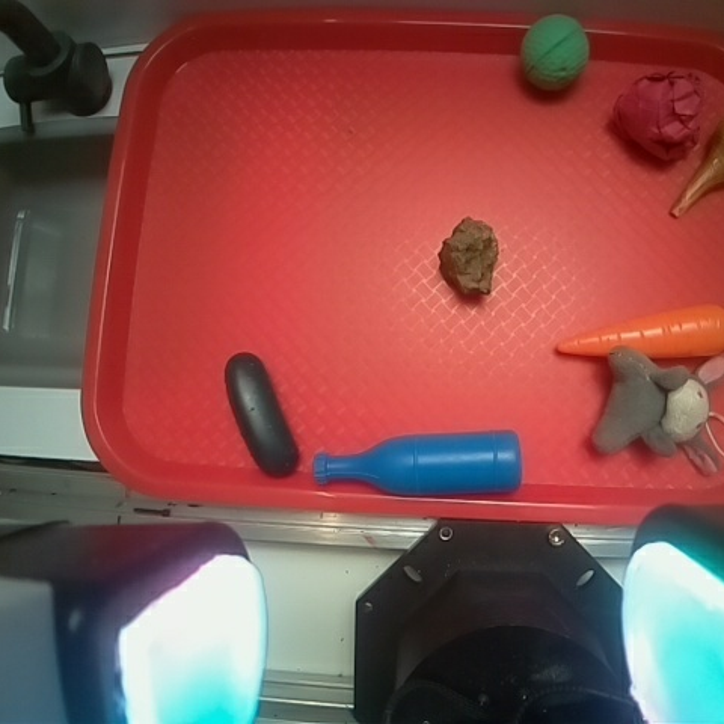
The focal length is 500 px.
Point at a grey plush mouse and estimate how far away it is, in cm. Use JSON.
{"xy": [652, 404], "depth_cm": 28.1}
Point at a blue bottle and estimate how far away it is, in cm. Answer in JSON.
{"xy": [420, 463], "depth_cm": 28.0}
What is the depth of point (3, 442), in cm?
32.5
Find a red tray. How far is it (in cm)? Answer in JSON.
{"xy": [138, 227], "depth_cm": 32.6}
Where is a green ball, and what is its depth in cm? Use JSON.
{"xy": [554, 52], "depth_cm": 30.1}
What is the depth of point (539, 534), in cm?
28.2
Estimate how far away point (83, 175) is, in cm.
34.0
